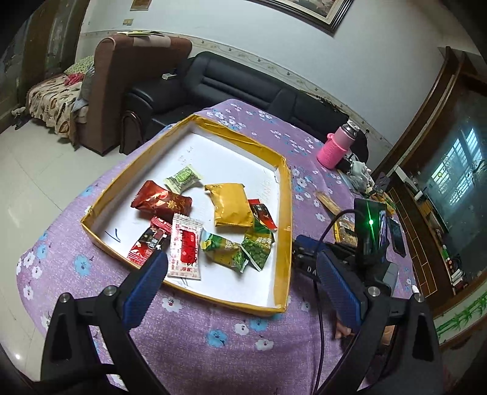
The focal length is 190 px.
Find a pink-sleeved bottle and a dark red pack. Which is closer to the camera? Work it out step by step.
Pink-sleeved bottle: at (335, 147), depth ≈ 54.1 cm
Dark red pack: at (161, 203), depth ≈ 20.5 cm
Depths: 20.5 < 54.1
Answer: dark red pack
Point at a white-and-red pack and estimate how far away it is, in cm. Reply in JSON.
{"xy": [186, 246], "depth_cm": 19.7}
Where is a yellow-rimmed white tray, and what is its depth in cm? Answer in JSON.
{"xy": [288, 212], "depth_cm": 28.6}
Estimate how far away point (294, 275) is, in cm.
25.7
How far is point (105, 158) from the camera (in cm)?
114.8
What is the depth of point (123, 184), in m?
0.20
